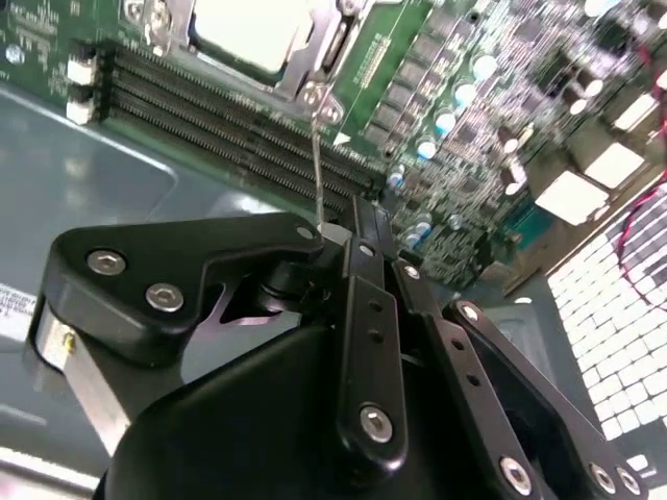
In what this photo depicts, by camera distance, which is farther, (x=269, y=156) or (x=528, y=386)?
(x=269, y=156)

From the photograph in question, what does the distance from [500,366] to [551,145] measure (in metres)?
0.12

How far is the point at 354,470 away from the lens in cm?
5.8

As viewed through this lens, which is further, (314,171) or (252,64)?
(314,171)

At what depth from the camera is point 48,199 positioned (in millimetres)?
171

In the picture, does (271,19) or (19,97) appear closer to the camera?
(271,19)

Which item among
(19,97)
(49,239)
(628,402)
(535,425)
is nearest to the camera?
(535,425)

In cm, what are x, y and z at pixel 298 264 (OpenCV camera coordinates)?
(-0.8, 0.4, 10.6)

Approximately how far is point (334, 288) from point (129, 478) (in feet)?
0.20

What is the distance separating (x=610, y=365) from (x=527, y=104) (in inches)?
4.19

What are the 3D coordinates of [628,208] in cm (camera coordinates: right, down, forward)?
(11.5, -1.5, 15.8)

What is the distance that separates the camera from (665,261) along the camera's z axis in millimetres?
135

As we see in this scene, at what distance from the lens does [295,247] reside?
10.3 cm

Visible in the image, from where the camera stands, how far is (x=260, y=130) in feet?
0.65

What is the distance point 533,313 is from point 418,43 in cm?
12.2

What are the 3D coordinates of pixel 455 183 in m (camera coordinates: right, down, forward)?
(0.061, -0.031, 0.202)

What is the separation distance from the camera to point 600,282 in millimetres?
155

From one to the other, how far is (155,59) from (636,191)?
0.21 m

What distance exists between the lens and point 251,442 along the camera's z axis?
0.06 m

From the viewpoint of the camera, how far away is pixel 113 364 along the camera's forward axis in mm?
68

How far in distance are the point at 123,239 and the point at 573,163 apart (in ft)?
0.55

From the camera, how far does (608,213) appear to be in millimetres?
164

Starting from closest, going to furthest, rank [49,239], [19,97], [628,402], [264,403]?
[264,403]
[628,402]
[49,239]
[19,97]
